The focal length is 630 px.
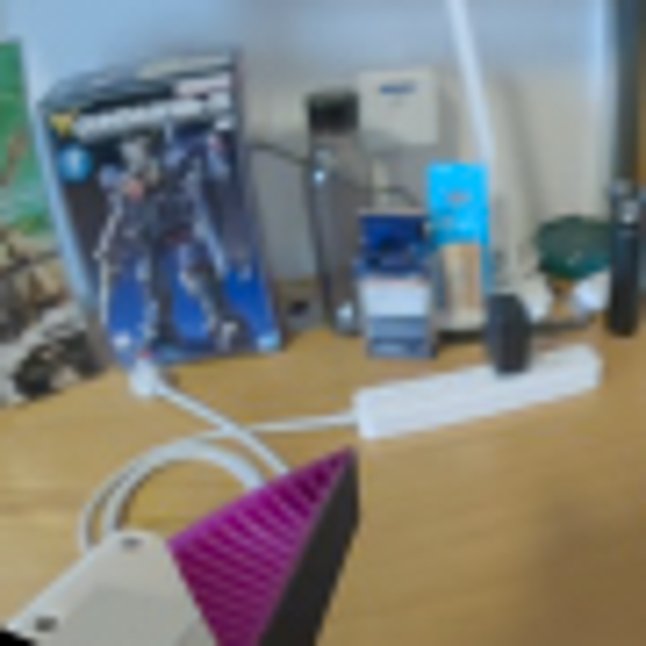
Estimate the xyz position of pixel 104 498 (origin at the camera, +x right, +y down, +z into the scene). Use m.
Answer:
(-0.205, 0.161, 0.526)

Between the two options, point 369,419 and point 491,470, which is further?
point 369,419

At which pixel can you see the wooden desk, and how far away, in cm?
(498, 599), 39.3 cm

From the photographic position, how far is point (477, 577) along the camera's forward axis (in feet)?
1.36

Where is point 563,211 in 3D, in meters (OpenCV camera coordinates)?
(0.327, -0.150, 0.806)

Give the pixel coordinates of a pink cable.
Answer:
[161,498]

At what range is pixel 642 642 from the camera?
1.094ft

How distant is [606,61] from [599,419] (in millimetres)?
467

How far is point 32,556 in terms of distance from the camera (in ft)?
1.56

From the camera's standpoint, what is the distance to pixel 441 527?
45.6 cm

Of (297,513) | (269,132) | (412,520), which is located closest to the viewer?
(297,513)

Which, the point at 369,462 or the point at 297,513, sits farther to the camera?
the point at 369,462

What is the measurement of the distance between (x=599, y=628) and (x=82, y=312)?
55.9 cm

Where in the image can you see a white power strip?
(455, 398)

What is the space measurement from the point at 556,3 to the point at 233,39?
1.288 ft

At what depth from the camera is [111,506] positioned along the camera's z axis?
0.51 meters

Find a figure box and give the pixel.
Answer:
(161,197)

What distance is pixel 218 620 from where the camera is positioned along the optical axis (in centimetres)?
9.5

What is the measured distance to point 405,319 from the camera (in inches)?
23.83

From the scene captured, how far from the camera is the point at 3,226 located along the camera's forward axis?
57.4 cm

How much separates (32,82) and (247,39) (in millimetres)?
276

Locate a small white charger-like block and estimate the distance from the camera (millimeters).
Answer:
(147, 376), 629 millimeters
